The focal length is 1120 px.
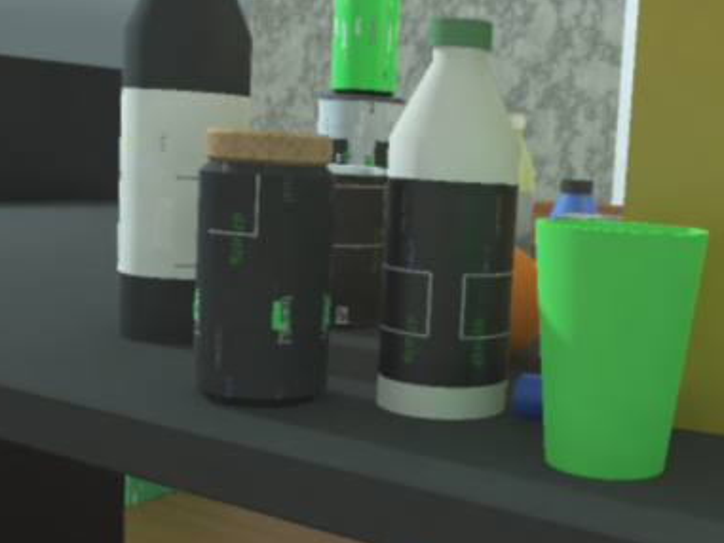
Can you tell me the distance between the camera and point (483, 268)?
20.43 inches

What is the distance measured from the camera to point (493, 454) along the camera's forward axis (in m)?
0.47

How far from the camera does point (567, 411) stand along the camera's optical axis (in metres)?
0.44

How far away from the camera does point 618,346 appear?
0.42 m

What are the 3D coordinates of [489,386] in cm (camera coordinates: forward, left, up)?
(53.0, -6.0, -5.5)

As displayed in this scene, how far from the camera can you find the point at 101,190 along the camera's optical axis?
6.662 ft

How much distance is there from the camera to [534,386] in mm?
520

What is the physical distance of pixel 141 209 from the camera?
2.240 feet

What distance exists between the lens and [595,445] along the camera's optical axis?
43.2cm
